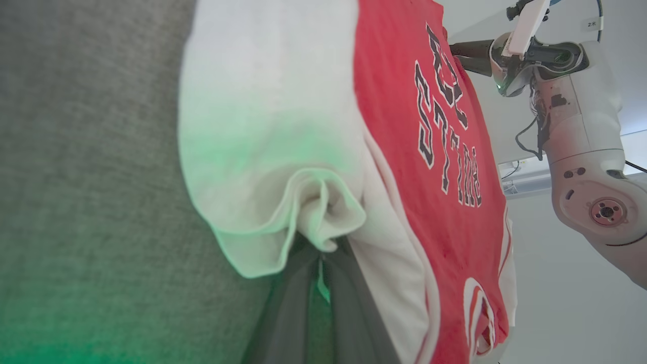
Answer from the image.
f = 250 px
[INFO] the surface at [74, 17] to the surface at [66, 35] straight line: 0.4 centimeters
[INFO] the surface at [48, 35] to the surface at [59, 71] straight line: 0.6 centimeters
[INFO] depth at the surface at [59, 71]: 4.2 centimeters
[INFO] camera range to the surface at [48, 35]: 4.1 centimeters
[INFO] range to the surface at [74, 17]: 4.4 centimeters
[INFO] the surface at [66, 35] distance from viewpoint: 4.3 centimeters
